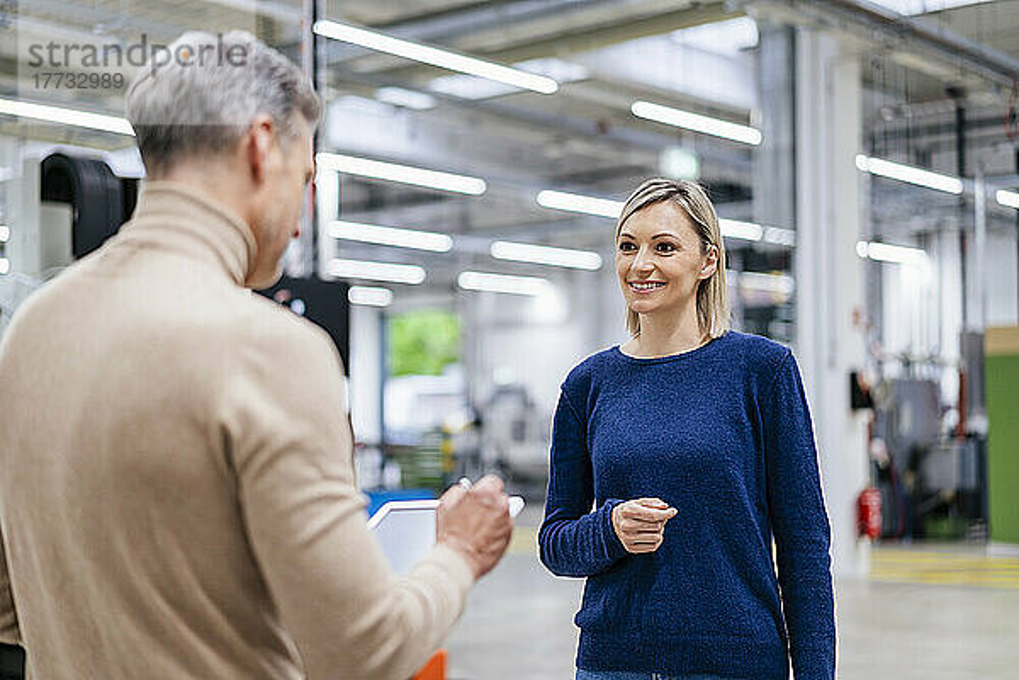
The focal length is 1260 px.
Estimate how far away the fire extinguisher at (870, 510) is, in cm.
834.4
